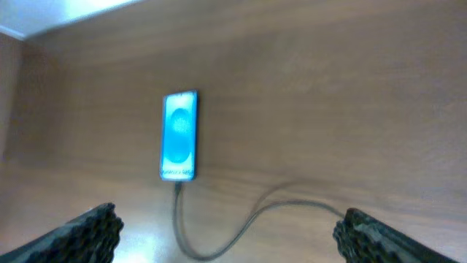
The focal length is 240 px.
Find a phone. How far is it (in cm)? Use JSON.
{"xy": [180, 102], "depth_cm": 43.5}
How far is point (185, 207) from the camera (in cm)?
40.9
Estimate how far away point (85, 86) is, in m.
0.591
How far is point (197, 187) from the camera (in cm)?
40.6
